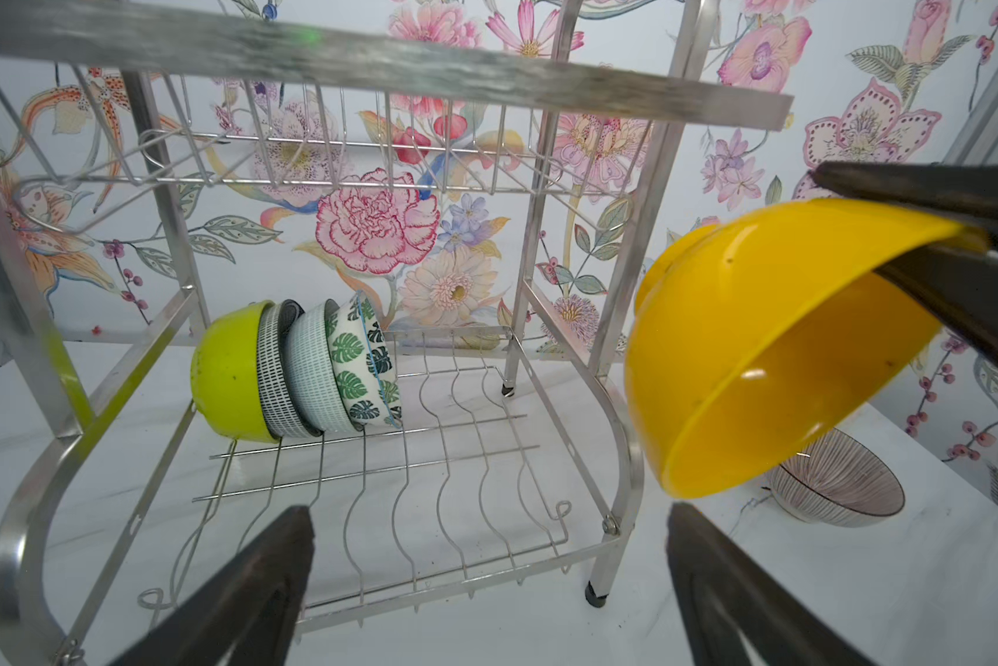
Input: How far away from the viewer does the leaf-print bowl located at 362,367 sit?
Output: about 30.3 centimetres
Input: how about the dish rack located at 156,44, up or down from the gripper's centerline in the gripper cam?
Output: up
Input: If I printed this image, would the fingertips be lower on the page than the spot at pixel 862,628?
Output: no
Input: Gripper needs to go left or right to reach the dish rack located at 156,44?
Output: left
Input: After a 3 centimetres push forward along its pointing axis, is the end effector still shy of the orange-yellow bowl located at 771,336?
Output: no
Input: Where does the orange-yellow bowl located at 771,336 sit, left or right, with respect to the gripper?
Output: right
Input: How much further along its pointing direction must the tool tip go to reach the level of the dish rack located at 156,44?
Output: about 4.5 centimetres
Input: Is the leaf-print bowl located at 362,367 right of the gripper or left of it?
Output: left
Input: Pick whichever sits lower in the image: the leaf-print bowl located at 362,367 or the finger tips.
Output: the finger tips
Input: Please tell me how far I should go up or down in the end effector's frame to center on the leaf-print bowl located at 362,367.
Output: 8.7 centimetres down
